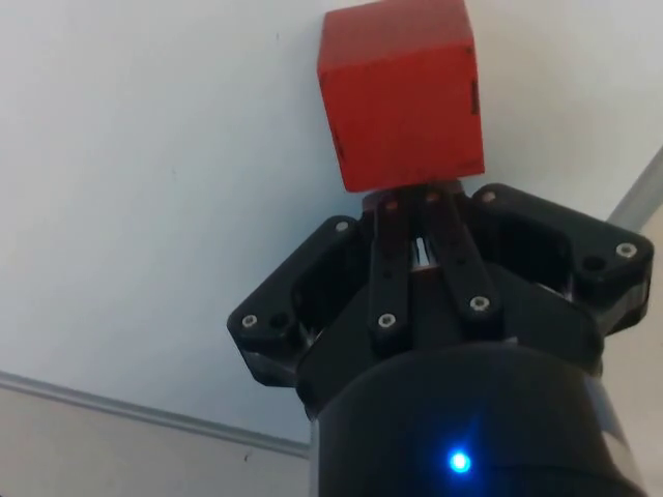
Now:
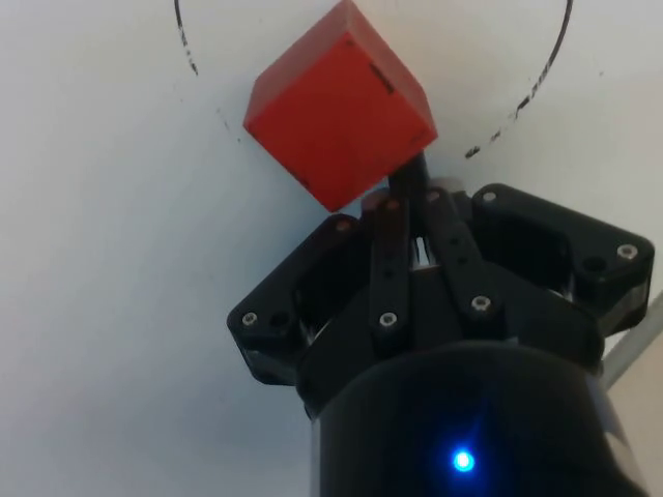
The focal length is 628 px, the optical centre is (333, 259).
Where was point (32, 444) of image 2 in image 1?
out of view
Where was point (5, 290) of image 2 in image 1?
out of view
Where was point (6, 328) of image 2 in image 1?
out of view
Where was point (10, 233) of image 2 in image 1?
out of view
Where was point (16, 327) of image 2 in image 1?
out of view
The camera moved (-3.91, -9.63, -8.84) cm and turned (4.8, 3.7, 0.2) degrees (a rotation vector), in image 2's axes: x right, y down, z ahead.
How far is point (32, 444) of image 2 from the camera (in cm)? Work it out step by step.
Same point in image 1: out of view, so can't triangulate
Depth by eye ≈ 38.7 cm
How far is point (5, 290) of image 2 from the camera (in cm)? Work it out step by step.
Same point in image 1: out of view, so can't triangulate
Depth by eye ≈ 30.8 cm
